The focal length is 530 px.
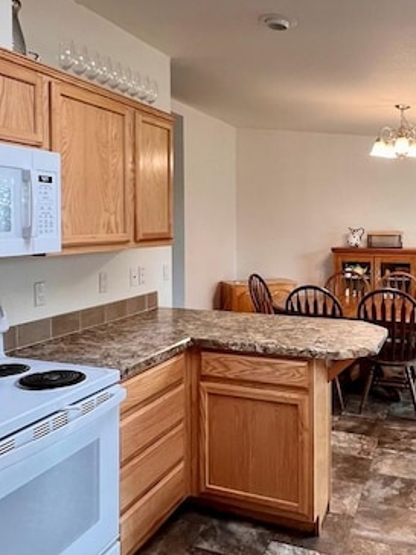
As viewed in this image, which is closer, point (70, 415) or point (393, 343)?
point (70, 415)

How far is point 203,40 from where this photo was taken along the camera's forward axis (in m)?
2.77

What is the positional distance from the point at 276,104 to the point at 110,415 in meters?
3.25

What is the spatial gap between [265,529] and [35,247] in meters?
1.70

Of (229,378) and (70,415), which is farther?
(229,378)

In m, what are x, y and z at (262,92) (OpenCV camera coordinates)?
(0.43, -1.43, 3.90)

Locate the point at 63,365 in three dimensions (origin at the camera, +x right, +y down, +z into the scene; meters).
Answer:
(-0.54, 0.32, 2.09)

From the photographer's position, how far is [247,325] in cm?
279

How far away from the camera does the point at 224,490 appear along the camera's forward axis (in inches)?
104

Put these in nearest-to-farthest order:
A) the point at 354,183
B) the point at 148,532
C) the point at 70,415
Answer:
the point at 70,415
the point at 148,532
the point at 354,183

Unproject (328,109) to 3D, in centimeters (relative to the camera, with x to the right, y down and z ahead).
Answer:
(105, -147, 436)

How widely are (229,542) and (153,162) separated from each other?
1.84 meters

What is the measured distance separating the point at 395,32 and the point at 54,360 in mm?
2123

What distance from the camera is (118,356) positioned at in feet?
7.45

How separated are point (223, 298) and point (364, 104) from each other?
257 cm

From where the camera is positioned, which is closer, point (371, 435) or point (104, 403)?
point (104, 403)

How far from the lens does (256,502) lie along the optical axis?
8.40 feet

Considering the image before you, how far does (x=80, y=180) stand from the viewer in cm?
221

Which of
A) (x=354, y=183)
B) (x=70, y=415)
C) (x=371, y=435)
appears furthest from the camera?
(x=354, y=183)

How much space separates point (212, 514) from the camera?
8.90 ft

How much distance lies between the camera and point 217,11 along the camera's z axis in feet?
7.69

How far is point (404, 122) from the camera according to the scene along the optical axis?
4.35 meters

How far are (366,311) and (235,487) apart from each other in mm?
2003
